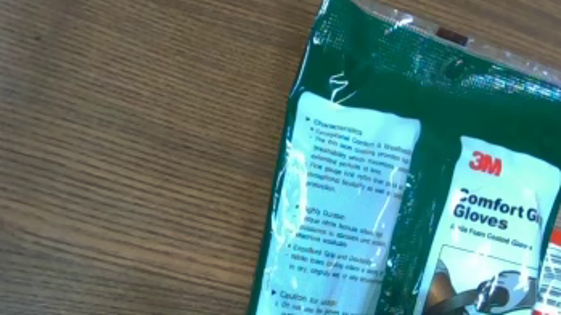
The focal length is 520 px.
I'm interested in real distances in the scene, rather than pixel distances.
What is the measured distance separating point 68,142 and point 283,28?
0.310 ft

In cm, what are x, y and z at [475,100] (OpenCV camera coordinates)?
(8.2, -2.4, 22.3)

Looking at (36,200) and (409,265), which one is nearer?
(36,200)

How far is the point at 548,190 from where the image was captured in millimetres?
231

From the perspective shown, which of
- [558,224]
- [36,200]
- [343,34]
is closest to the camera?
[36,200]

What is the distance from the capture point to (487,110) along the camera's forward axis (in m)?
0.22

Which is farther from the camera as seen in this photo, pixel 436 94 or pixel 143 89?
pixel 436 94

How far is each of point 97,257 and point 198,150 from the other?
55 millimetres

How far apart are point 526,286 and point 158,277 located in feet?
0.51

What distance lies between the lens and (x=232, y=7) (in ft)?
0.68

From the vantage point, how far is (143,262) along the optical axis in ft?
0.64

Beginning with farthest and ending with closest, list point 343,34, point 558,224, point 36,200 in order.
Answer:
point 558,224
point 343,34
point 36,200

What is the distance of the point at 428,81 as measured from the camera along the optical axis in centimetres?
21.8

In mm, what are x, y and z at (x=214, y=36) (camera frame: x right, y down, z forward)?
(-26, -47, 206)

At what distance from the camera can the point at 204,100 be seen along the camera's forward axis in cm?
20.4

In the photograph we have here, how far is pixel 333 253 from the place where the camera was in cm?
19.9

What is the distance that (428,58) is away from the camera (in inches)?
8.66

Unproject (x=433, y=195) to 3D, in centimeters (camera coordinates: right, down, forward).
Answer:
(6.2, 1.6, 21.3)

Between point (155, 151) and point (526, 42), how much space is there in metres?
0.18

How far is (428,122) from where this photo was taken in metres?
0.21

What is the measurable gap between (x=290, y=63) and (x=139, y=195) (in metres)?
0.08

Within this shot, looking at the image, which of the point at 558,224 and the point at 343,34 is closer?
the point at 343,34

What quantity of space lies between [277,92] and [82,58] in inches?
2.93
